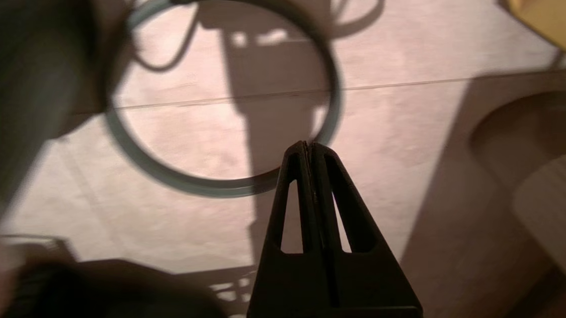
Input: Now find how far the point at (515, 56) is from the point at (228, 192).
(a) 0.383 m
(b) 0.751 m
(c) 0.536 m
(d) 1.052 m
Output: (a)
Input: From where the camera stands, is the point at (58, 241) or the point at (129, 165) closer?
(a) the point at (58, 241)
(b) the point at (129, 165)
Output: (b)
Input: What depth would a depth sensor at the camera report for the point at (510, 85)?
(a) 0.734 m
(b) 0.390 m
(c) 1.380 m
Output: (b)
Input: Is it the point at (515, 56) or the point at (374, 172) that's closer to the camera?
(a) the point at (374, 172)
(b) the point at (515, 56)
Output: (b)
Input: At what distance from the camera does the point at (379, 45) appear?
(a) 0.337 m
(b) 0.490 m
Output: (a)
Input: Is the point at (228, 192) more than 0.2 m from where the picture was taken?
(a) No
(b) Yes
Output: (b)
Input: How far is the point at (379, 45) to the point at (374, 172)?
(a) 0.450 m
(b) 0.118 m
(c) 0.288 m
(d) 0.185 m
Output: (d)
